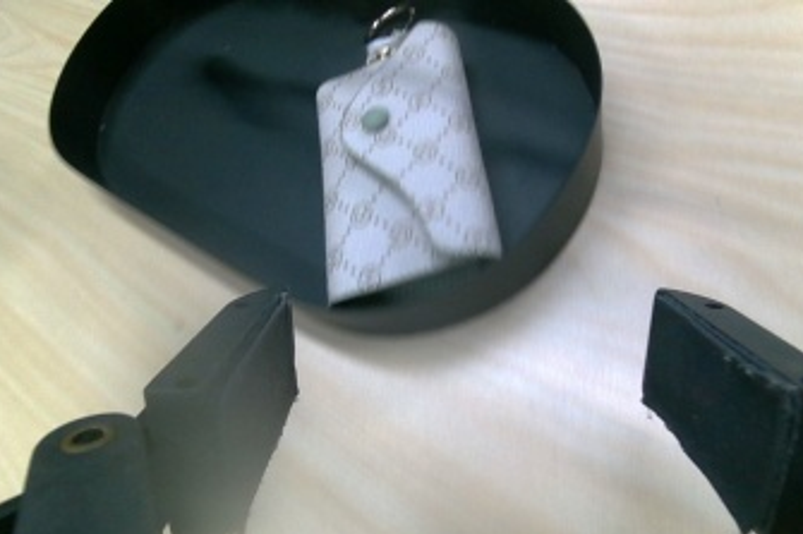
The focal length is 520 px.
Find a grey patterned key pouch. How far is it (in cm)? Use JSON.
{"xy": [403, 154], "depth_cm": 19.1}
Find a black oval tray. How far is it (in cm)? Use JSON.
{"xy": [243, 176], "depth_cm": 24.5}
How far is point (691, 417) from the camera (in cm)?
8.6
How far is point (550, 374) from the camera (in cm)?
16.6
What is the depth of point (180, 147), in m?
0.270
